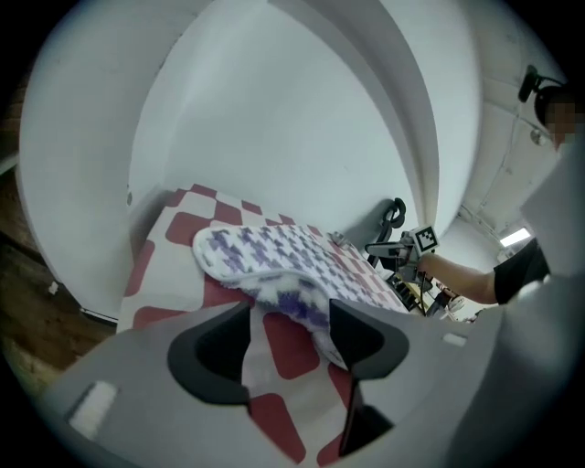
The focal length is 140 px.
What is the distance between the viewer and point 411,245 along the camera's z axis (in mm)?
285

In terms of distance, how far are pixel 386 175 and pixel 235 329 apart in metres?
0.880

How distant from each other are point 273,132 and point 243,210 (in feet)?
0.813

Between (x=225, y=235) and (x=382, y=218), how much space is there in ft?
3.373

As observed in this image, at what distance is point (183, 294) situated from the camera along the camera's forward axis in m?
0.121

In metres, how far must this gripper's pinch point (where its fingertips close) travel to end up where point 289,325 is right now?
0.091

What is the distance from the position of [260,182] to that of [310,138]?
0.219m

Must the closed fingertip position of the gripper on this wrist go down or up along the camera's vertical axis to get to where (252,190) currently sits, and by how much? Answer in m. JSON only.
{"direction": "up", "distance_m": 0.196}

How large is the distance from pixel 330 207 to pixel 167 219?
23.51 inches

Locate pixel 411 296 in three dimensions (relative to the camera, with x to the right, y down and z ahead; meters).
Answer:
(1.499, 0.787, 1.303)

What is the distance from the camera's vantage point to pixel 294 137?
37.7cm

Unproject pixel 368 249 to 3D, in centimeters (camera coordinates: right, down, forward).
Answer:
(21.9, 4.6, 35.9)

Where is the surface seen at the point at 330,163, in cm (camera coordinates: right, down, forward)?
(14.8, -27.0, 48.0)

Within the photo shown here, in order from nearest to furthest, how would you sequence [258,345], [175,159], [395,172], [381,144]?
[258,345]
[175,159]
[381,144]
[395,172]

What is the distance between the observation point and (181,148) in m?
0.273

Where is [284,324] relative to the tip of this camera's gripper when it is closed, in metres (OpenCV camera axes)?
(-0.017, 0.068, 0.053)

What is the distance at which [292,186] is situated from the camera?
48.2cm

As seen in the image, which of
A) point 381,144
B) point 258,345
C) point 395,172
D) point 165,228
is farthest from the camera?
point 395,172

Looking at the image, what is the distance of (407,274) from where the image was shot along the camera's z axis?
30.2 centimetres

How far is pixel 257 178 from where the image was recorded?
1.365ft

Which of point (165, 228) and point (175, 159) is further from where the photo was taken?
point (175, 159)

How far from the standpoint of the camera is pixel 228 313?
0.065 m

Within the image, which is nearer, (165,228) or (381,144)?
(165,228)

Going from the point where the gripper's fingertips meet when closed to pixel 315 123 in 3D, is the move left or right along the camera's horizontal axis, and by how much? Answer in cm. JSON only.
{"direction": "right", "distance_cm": 6.9}

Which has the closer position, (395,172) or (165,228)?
(165,228)

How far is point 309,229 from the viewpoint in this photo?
20.87 inches

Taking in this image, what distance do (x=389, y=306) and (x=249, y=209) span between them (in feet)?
1.827
